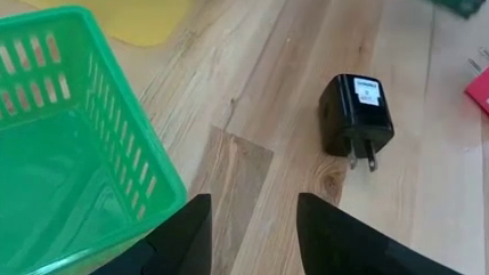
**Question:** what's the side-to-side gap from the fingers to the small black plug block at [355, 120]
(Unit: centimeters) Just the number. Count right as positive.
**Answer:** 6.0

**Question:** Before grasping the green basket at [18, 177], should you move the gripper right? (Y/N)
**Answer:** N

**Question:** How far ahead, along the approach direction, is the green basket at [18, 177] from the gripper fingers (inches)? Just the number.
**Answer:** 2.6

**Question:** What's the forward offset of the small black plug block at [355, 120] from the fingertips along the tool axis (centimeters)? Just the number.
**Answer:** 9.6

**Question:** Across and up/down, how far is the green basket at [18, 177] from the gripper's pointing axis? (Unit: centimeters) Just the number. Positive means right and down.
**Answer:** (-11.1, 2.0)

